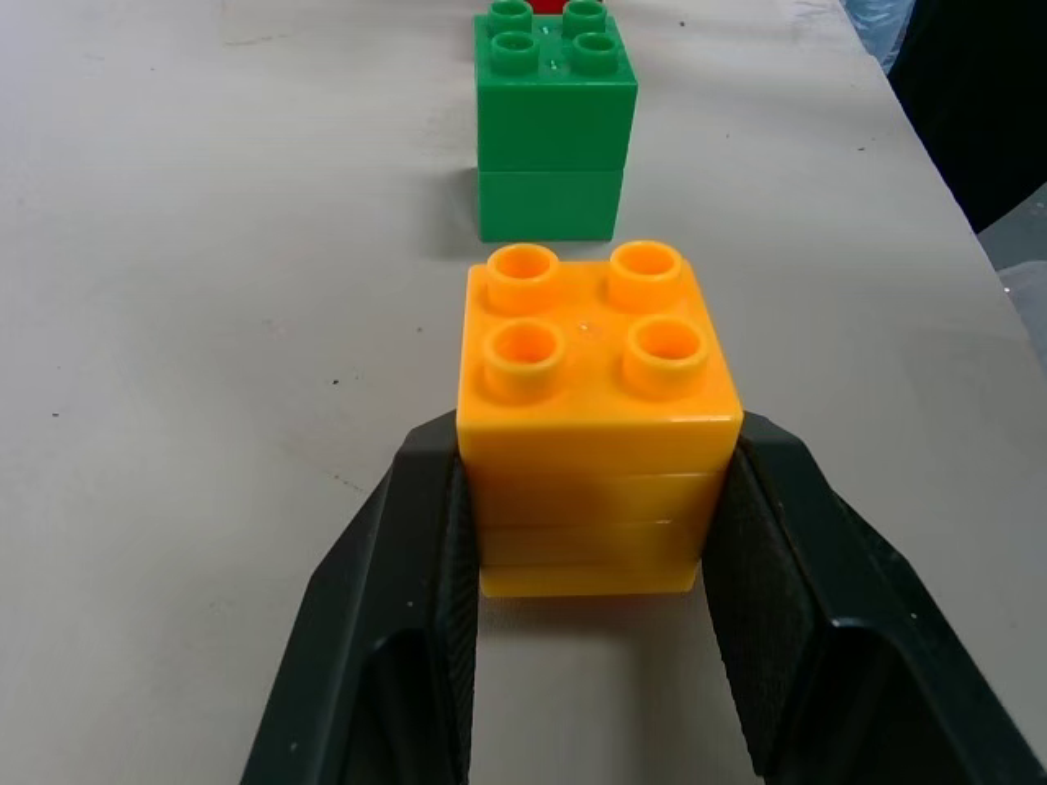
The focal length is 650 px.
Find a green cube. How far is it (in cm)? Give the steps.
Position in the image: (553, 74)
Edge pixels: (476, 85), (637, 85)
Size in the image = 637 − 476 = 161 px
True size ≈ 3.0 cm
Distance = focal length × true size / size in the image = 650 × 3.0 / 161 = 12.1 cm
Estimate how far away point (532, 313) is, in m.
0.086
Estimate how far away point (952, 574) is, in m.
0.095
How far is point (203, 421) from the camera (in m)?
0.112
